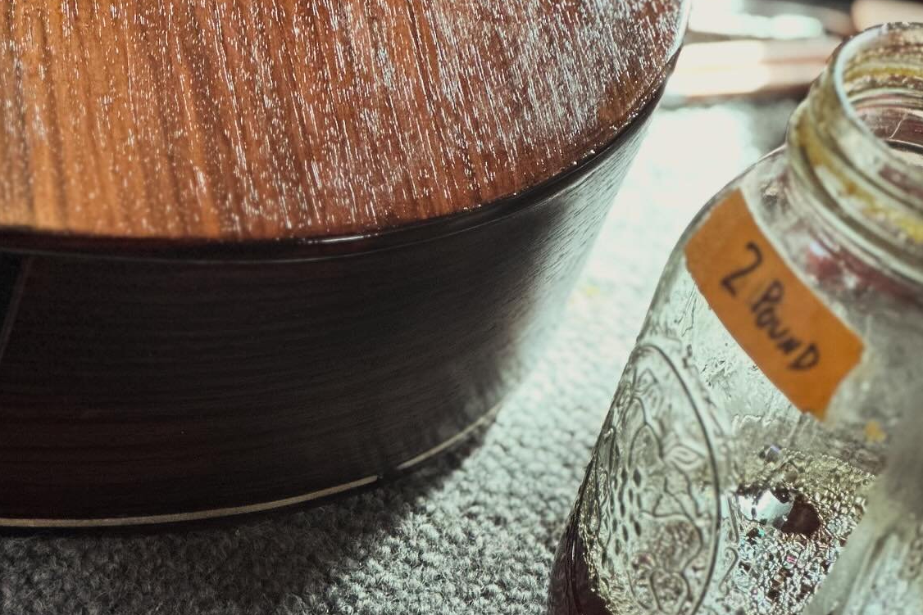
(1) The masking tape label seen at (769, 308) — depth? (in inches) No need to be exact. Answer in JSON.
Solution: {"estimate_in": 22}
